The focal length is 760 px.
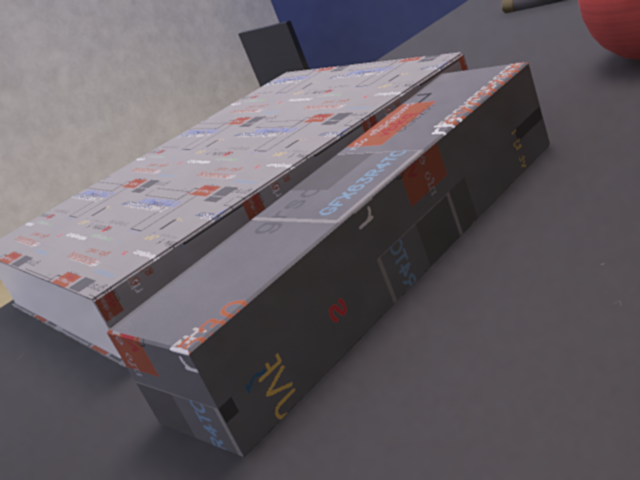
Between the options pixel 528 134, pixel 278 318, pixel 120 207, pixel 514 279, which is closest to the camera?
pixel 278 318

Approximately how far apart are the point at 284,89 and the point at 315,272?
24.8 centimetres

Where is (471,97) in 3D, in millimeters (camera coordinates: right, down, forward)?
(60, -57, 305)

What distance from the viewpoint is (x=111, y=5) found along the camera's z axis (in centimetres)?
347.4

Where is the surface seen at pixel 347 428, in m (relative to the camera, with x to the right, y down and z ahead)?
(0.008, 0.053, 0.217)

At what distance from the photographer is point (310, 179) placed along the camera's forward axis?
290 millimetres

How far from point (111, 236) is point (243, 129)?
0.363 ft

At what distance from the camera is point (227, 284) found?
235 millimetres

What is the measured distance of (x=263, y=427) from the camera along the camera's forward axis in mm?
226

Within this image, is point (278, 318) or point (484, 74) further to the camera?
point (484, 74)

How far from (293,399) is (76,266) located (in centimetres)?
13.0

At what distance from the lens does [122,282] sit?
28.5 cm

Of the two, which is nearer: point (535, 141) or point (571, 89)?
point (535, 141)

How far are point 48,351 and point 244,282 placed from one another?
15.1 centimetres

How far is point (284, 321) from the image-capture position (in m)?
0.230

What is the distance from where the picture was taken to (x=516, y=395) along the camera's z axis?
0.203 m

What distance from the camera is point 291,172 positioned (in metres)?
0.328

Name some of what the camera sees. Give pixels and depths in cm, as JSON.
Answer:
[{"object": "book", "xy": [195, 194], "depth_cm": 34.4}]
